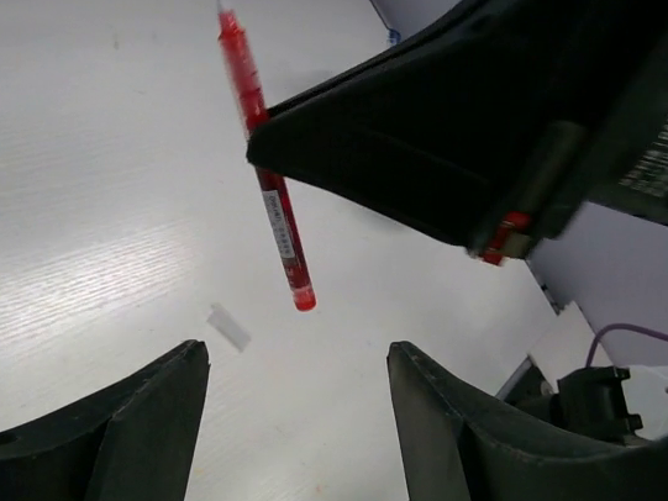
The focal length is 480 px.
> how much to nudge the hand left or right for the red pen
left: 1.8 cm
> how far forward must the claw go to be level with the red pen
7.0 cm
